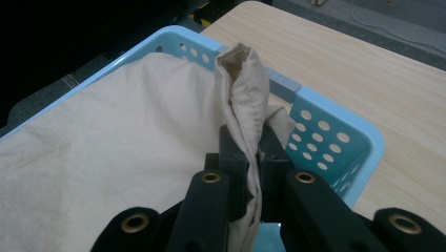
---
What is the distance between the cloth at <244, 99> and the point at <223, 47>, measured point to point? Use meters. 0.125 m
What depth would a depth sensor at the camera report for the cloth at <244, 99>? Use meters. 0.090 m
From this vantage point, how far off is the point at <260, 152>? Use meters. 0.081 m
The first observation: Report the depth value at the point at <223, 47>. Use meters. 0.200 m
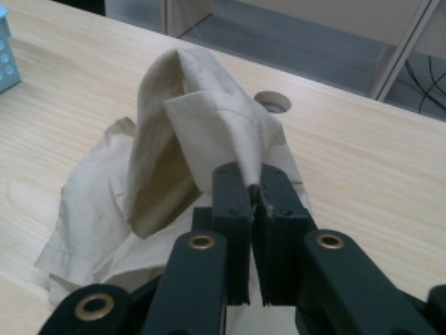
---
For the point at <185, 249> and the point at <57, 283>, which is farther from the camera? the point at <57, 283>
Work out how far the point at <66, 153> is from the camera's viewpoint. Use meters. 0.326 m
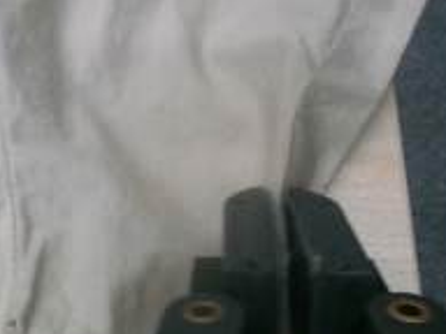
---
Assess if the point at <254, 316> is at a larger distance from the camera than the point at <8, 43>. nope
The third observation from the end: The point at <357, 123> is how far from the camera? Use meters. 0.149 m
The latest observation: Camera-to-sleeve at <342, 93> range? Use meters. 0.104 m
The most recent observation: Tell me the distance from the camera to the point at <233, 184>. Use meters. 0.096 m
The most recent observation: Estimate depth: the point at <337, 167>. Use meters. 0.105 m
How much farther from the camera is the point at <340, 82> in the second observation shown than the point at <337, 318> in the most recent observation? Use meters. 1.775 m
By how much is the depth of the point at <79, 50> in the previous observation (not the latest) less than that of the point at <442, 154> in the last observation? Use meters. 0.417 m
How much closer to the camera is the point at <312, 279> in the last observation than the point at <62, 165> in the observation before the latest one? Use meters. 0.241 m
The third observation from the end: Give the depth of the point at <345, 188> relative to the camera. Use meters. 0.137 m
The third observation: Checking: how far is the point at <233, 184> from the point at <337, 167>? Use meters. 0.024 m
